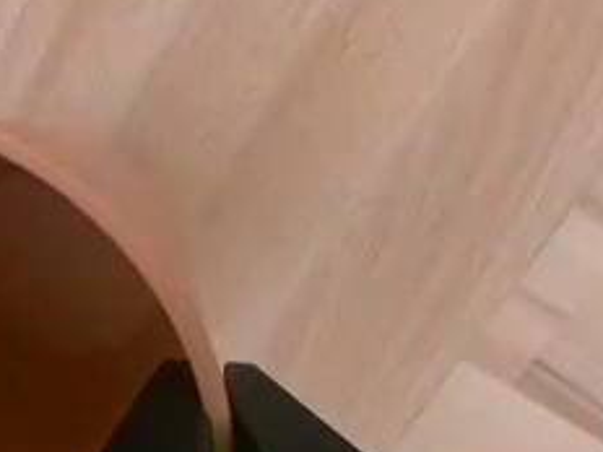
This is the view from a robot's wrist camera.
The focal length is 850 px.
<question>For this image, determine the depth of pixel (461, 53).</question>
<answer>9 inches</answer>
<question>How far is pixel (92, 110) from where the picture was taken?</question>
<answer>8 inches</answer>
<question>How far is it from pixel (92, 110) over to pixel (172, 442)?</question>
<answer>6 inches</answer>
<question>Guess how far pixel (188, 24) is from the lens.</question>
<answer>8 inches</answer>
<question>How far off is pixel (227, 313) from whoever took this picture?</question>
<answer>9 inches</answer>
